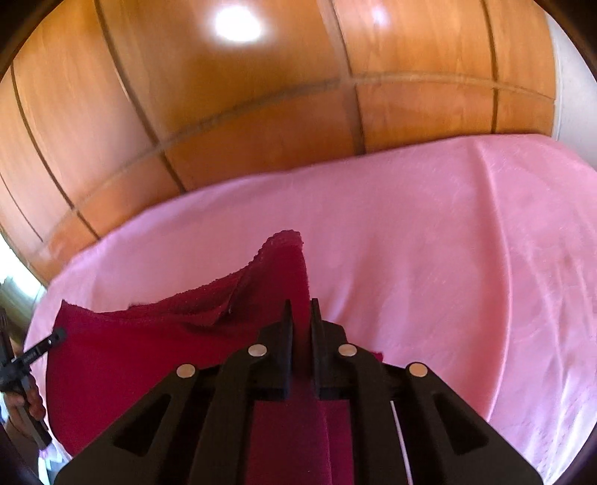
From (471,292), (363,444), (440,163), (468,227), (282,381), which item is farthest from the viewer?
(440,163)

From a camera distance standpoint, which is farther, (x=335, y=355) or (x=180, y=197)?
(x=180, y=197)

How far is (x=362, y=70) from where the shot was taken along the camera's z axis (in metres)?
0.28

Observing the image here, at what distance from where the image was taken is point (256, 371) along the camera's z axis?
0.07 m

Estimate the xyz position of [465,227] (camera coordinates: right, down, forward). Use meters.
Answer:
(0.176, -0.026, 0.197)

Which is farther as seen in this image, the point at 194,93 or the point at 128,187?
the point at 128,187

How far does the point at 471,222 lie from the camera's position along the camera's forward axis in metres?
0.20

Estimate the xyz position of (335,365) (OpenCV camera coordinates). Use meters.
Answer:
(0.013, 0.039, 0.074)

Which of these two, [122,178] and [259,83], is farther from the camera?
[122,178]

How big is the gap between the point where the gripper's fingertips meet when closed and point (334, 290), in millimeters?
76

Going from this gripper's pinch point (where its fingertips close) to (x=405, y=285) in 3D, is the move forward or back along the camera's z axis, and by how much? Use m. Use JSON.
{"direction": "forward", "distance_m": 0.050}

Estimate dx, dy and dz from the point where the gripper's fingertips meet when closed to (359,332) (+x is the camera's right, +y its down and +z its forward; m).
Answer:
(0.046, 0.024, 0.036)

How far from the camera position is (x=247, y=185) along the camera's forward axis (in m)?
0.39

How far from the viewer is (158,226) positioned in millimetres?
383

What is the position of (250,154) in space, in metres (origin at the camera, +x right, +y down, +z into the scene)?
(-0.086, -0.179, 0.390)

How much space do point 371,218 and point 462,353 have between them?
0.548ft

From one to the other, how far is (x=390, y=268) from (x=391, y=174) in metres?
0.16

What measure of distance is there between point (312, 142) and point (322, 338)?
1.221 ft

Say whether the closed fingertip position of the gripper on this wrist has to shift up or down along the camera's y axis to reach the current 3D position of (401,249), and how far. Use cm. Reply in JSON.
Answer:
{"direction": "up", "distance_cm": 4.0}

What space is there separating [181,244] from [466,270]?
0.36 meters

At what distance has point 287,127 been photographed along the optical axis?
35.8 cm

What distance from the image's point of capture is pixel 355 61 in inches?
10.71

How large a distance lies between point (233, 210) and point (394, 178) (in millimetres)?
236

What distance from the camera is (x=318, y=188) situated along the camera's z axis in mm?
314

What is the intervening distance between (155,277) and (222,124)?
0.896 ft

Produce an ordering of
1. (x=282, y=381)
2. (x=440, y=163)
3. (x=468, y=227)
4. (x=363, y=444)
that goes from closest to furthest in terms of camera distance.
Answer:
(x=363, y=444), (x=282, y=381), (x=468, y=227), (x=440, y=163)

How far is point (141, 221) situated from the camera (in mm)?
414
